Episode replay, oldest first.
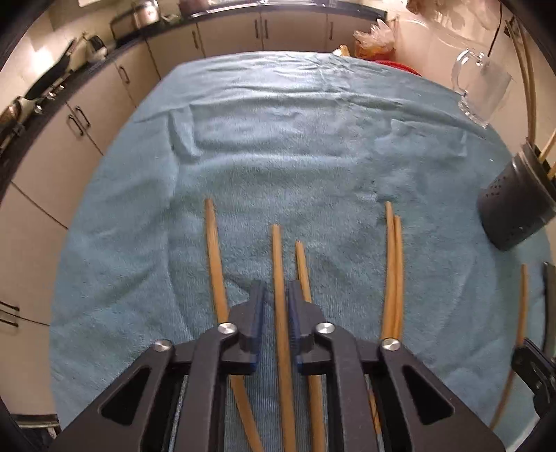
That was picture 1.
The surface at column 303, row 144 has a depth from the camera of 18.2 cm.
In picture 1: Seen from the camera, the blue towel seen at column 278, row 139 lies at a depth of 18.5 cm.
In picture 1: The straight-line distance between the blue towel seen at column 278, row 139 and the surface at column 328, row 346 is 17.3 cm.
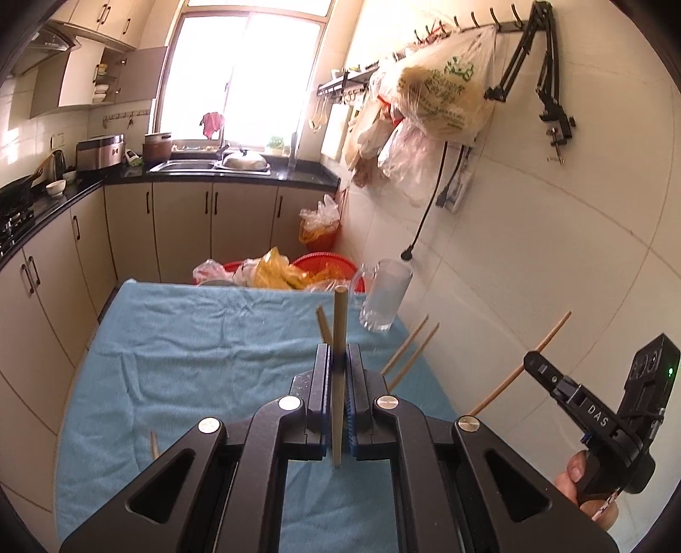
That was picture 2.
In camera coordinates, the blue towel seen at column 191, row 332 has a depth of 44.8 cm.
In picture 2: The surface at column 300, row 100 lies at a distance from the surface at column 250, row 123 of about 40.4 cm.
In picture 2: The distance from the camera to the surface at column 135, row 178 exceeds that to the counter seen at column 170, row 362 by 66.0 cm.
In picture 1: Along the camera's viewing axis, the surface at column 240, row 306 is 9.7 cm out.
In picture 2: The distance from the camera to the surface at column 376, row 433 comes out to 7.1 cm.
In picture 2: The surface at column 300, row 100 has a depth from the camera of 156.7 cm.
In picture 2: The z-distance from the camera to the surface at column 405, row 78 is 43.1 cm.
